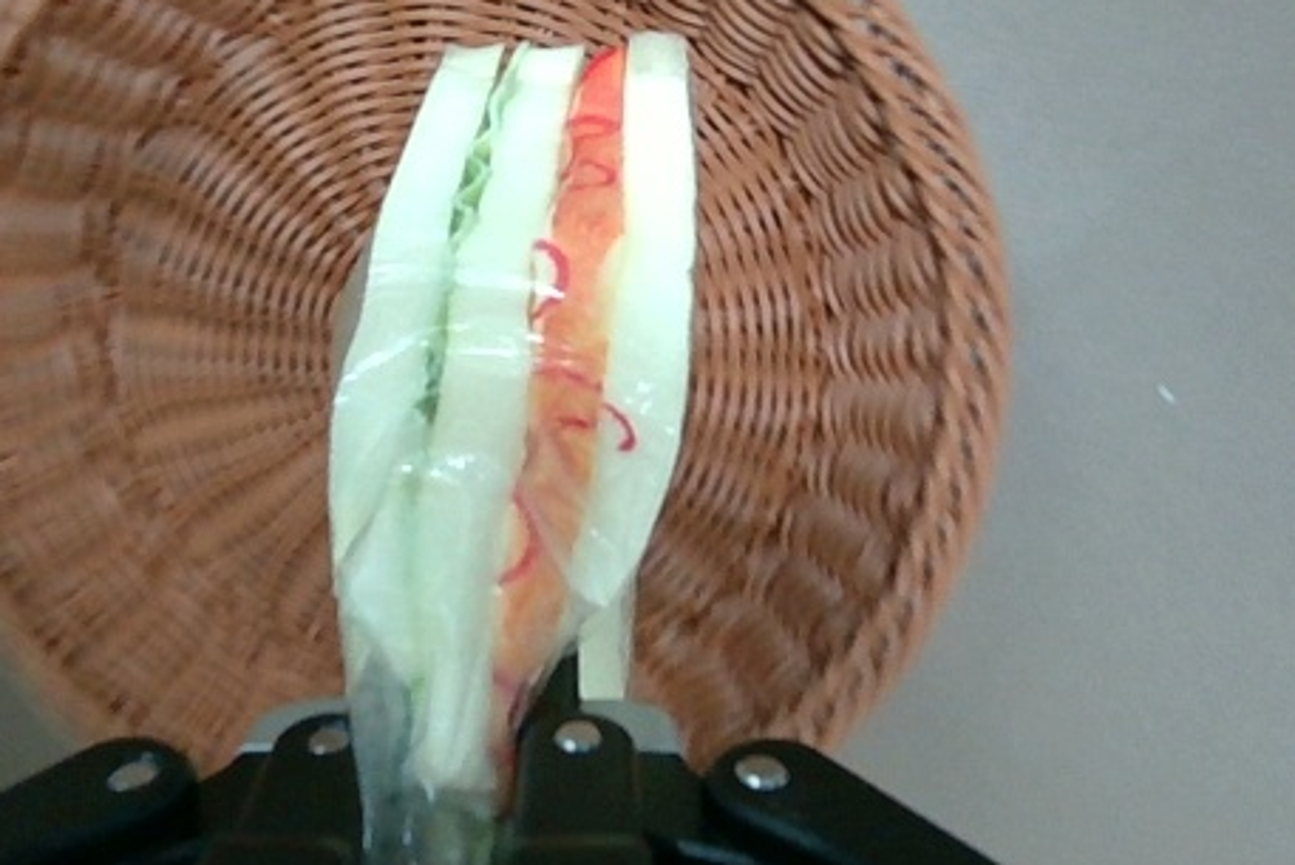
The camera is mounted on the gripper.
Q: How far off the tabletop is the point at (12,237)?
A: 3.7 centimetres
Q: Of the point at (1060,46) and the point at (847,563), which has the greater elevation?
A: the point at (847,563)
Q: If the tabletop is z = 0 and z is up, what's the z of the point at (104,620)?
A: 3.9 centimetres
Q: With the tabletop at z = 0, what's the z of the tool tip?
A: 17.7 centimetres
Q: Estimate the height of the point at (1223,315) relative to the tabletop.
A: 0.0 centimetres
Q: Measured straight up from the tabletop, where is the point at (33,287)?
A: 2.9 centimetres
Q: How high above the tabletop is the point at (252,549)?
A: 1.5 centimetres
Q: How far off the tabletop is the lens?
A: 33.4 centimetres
